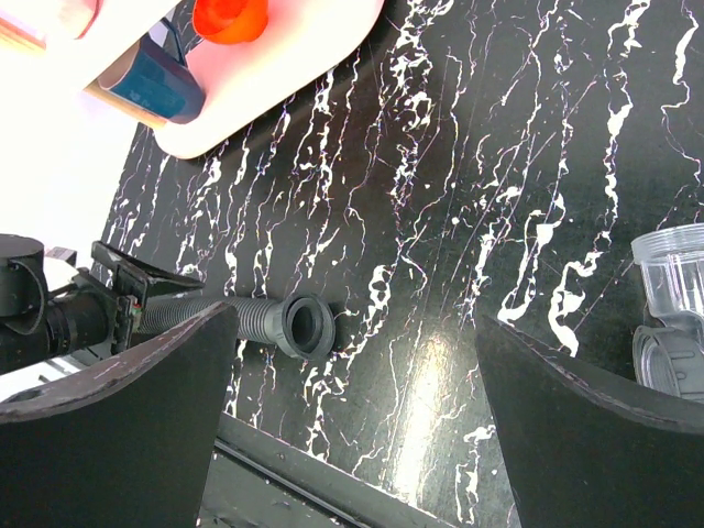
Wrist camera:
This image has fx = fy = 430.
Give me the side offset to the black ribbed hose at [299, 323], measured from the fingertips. left by 2 inches
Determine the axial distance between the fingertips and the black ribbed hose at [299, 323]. 6 inches
